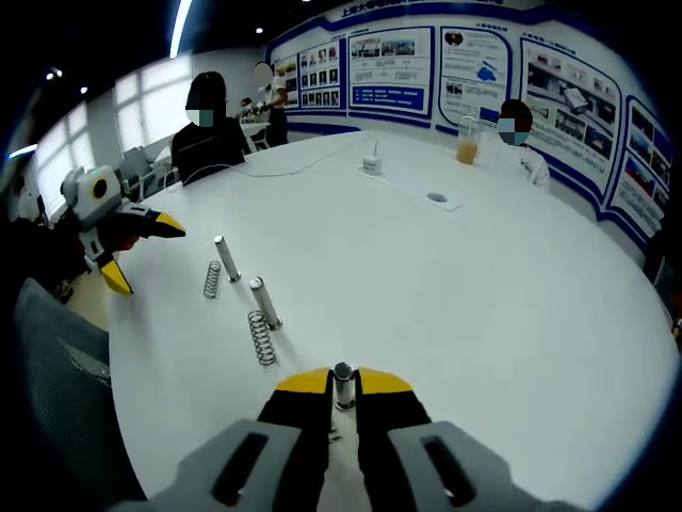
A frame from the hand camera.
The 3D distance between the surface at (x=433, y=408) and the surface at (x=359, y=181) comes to 43 centimeters.
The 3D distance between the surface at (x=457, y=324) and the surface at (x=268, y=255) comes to 24 centimeters.
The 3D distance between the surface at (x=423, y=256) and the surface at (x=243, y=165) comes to 63 centimeters.
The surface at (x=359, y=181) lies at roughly 46 centimeters from the camera.
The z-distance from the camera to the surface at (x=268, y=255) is 28 centimeters.
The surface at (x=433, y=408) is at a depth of 14 centimeters.
